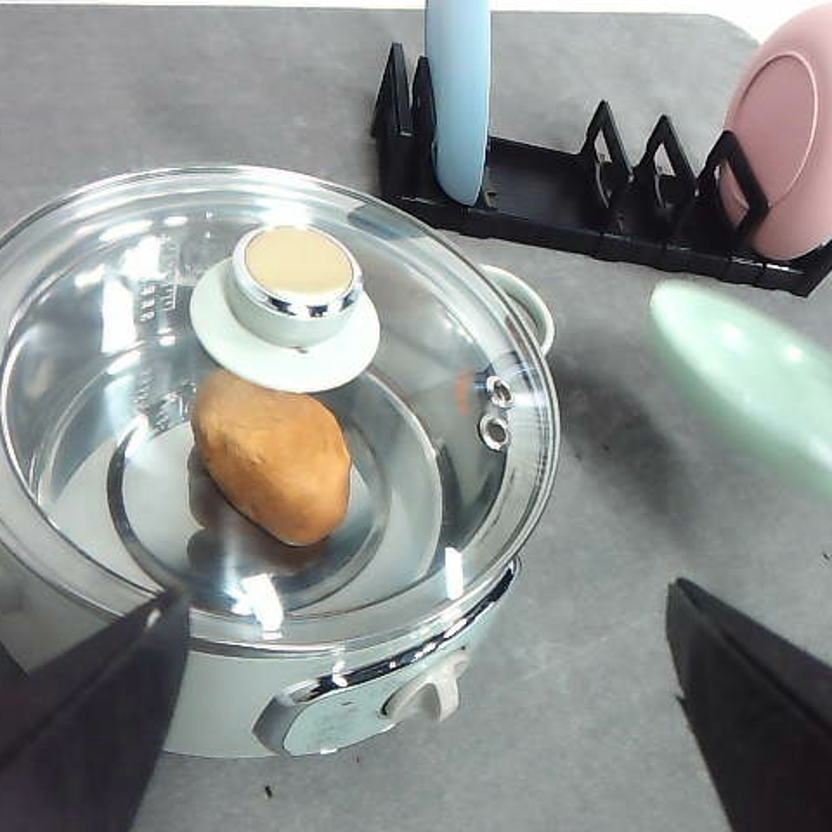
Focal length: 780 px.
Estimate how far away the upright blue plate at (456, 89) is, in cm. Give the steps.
Physical size ≈ 3.8 cm
Opposite edges: (434, 103), (489, 103)
Apparent size = 489 - 434 = 55 px
Depth = focal length * physical size / apparent size = 780 * 3.8 / 55 = 53.9 cm
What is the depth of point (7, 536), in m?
0.25
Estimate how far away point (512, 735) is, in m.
0.41
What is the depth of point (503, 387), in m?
0.36
